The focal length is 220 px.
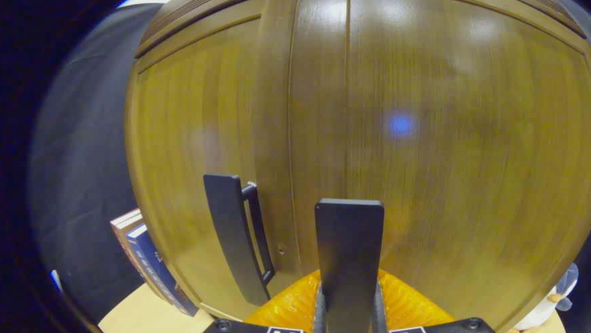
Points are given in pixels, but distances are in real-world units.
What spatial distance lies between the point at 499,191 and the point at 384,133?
0.296 ft

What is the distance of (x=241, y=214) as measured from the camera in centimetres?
13.3

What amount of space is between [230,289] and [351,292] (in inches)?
8.21

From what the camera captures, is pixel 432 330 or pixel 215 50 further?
pixel 215 50

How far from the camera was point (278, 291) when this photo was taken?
0.19m

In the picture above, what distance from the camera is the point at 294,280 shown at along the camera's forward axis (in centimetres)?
18.0

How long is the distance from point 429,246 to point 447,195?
0.05 m

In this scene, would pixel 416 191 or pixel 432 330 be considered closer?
pixel 432 330

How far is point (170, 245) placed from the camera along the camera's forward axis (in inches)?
10.26

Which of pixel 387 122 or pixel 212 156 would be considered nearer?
pixel 387 122

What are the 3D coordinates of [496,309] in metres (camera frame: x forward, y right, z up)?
(0.098, 0.199, -0.169)

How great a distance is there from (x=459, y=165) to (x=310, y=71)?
4.62 inches

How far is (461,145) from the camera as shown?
9.9cm

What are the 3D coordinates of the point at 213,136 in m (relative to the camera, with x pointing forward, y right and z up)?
(0.174, -0.071, 0.030)

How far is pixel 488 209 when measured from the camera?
0.10 m

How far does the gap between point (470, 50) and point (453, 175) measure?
3.78 inches

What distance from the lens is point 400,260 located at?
13.0 centimetres

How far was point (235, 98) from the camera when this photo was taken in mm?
158

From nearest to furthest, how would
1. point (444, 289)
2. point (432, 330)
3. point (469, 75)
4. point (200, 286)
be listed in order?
1. point (432, 330)
2. point (469, 75)
3. point (444, 289)
4. point (200, 286)

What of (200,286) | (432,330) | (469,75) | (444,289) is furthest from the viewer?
(200,286)

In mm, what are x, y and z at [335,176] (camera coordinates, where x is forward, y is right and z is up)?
(139, 26, -7)

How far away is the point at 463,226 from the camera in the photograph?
10.6 cm

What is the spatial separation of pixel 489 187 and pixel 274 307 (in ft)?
0.50
